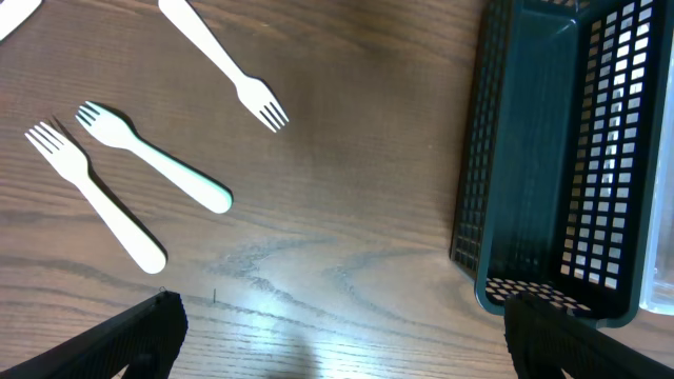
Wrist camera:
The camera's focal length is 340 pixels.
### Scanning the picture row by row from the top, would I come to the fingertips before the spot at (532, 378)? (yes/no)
Yes.

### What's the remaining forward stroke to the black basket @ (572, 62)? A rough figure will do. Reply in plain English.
Ignoring sideways offset, the black basket is ahead of the fingertips along the approach axis by 0.29m.

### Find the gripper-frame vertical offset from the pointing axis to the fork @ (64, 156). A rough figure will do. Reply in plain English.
The up/down offset of the fork @ (64, 156) from the tool axis, in the gripper frame, is 0.03m down.

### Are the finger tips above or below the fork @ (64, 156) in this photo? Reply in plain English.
In the photo, the finger tips are below the fork @ (64, 156).

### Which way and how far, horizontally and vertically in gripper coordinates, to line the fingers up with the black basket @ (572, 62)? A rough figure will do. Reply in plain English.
Aligning the claw with the black basket @ (572, 62) in the gripper's own frame takes 0.23m to the right and 0.04m up.

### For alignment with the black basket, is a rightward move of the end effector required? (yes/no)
yes

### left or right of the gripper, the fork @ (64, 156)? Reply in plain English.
To line up with the fork @ (64, 156), the gripper must shift left.

